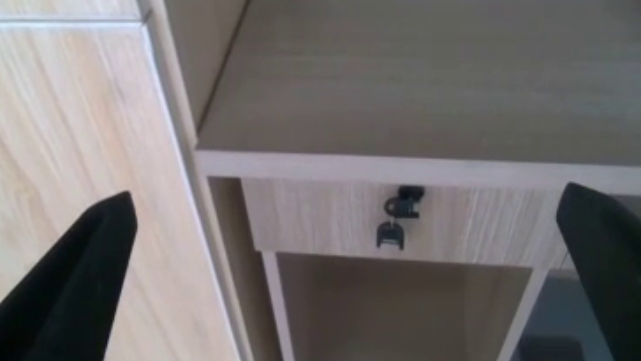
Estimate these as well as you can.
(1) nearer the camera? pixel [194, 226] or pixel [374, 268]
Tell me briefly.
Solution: Pixel [194, 226] is nearer.
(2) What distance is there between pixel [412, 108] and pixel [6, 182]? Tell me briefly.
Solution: Best guess: 34.7cm.
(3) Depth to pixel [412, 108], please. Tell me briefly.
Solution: 47.6cm.
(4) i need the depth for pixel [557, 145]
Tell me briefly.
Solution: 44.4cm, roughly.
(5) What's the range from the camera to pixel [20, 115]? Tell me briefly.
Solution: Depth: 42.9cm.
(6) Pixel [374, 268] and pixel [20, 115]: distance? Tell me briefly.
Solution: About 68.9cm, straight-line.
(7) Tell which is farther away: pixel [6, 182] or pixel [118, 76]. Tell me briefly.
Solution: Pixel [6, 182], I'd say.
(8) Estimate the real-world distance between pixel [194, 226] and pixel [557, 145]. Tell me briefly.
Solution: That's roughly 30.0cm.
